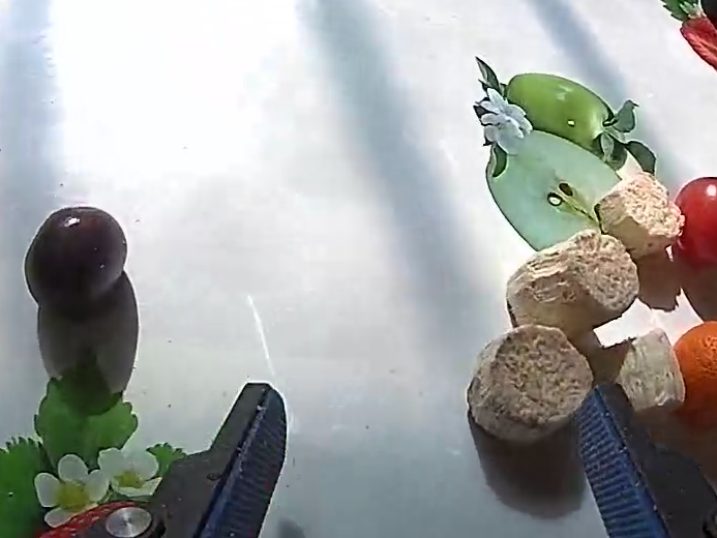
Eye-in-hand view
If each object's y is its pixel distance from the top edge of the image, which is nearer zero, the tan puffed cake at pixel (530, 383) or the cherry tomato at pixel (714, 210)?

the cherry tomato

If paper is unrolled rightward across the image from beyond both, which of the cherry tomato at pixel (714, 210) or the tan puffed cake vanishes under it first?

the tan puffed cake

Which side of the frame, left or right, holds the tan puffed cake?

right

